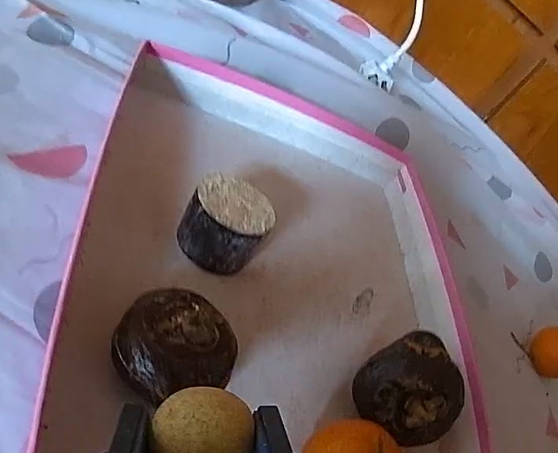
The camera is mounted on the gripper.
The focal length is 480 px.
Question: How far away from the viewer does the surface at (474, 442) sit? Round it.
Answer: That's 19 centimeters.

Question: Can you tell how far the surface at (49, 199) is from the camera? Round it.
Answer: 18 centimeters, roughly.

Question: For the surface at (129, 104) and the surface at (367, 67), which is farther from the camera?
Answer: The surface at (367, 67), by depth.

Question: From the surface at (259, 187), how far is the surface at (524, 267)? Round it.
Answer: Straight line: 30 centimeters.

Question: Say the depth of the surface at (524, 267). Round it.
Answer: Looks like 42 centimeters.

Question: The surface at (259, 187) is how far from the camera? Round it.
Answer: Looks like 25 centimeters.

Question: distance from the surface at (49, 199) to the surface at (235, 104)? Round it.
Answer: Just about 13 centimeters.

